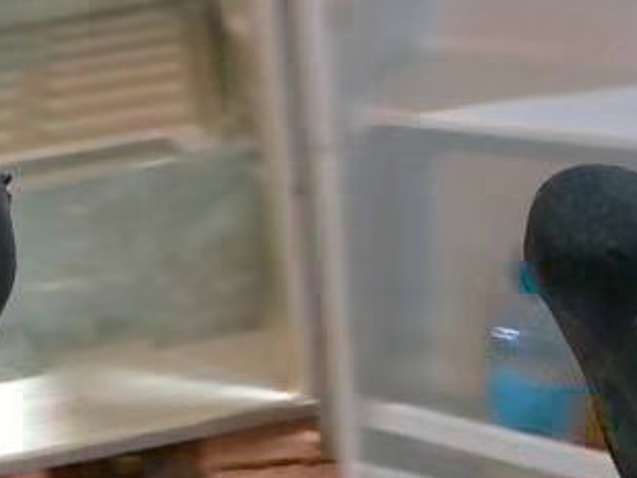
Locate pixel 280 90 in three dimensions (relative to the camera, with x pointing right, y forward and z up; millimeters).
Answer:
(-28, 570, 102)

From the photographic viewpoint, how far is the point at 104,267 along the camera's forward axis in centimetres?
75.0

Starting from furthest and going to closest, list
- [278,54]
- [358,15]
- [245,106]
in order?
[245,106] → [278,54] → [358,15]

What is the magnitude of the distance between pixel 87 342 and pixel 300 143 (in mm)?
349

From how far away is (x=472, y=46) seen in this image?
1.528 feet

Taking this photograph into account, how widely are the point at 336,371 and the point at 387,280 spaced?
77 mm

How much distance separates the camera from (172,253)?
2.492ft

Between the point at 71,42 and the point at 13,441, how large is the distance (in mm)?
385

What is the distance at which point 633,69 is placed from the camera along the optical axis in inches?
17.57

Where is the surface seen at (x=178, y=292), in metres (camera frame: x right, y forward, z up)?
(-0.135, 0.793, -0.051)

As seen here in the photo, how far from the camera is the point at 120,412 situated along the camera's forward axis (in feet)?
2.533

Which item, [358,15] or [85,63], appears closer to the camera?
[358,15]

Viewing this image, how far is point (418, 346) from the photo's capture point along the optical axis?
0.589m

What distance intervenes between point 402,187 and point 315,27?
119 millimetres

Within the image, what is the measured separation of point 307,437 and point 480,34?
462 millimetres

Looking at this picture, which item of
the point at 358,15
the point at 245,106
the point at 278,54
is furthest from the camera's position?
the point at 245,106

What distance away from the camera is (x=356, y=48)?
0.412m

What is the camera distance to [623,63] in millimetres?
447

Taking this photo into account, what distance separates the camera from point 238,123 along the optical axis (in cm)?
70.0

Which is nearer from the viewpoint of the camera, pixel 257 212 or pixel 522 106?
pixel 522 106

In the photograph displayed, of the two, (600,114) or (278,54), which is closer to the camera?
(600,114)

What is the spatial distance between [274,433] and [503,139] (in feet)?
1.504

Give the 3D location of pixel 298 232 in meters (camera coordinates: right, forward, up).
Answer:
(-0.017, 0.641, 0.005)
